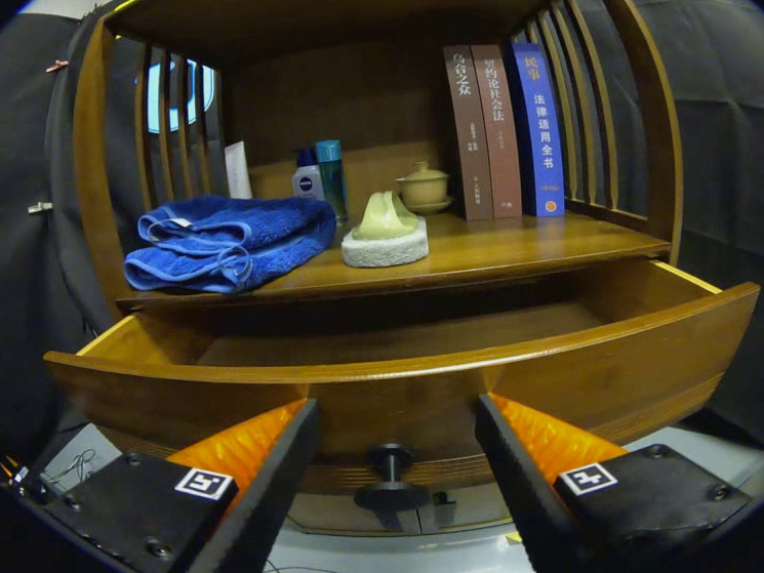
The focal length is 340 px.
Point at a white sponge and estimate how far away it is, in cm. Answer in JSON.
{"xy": [368, 253], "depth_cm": 26.1}
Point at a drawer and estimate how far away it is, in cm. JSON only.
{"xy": [600, 343], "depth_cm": 13.4}
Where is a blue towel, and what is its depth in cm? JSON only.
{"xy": [208, 253], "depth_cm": 24.7}
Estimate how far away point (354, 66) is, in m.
0.481
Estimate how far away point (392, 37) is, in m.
0.460
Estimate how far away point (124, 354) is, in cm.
21.9
